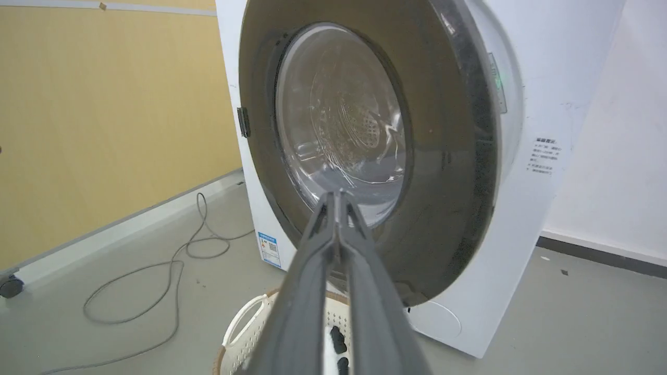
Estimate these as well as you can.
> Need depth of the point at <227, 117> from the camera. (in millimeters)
approx. 1189 mm
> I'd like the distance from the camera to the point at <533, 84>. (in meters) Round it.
approx. 0.30 m
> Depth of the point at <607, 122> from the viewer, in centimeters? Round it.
approx. 63 cm
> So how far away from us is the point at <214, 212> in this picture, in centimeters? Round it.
approx. 111 cm
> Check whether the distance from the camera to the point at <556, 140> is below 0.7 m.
yes
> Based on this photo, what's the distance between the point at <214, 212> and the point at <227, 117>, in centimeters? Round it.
approx. 44 cm
